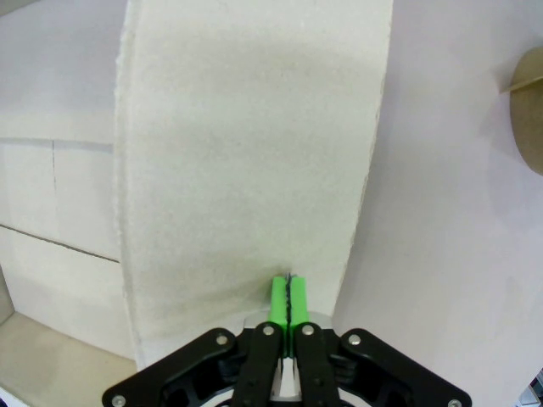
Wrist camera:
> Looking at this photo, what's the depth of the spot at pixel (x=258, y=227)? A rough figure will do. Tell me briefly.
The spot at pixel (x=258, y=227) sits 13 cm from the camera.
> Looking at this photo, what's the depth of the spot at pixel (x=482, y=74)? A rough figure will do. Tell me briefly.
The spot at pixel (x=482, y=74) sits 16 cm from the camera.
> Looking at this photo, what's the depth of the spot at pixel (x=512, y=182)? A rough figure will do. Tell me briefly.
The spot at pixel (x=512, y=182) sits 18 cm from the camera.
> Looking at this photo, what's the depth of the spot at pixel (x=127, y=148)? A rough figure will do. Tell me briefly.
The spot at pixel (x=127, y=148) sits 10 cm from the camera.
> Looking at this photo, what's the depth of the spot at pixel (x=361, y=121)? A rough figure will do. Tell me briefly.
The spot at pixel (x=361, y=121) sits 13 cm from the camera.
